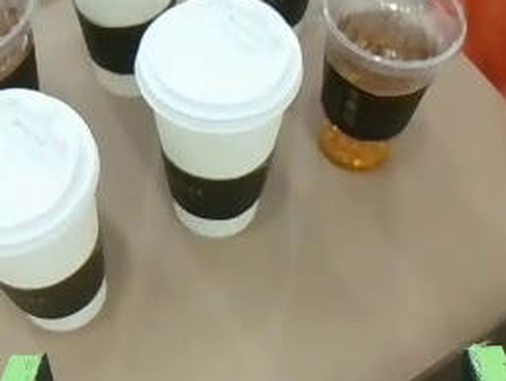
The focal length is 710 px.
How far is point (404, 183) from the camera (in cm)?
53.7
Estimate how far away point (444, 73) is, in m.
0.601
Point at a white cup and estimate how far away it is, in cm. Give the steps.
Position in the image: (220, 59)
Edges: (139, 86), (278, 134)
Apparent size = √((278 - 139)² + (134 - 86)²) = 147 px
Real size ≈ 8.3 cm
Depth = focal length · real size / apparent size = 710 · 8.3 / 147 = 40.1 cm
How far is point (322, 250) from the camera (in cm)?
50.2
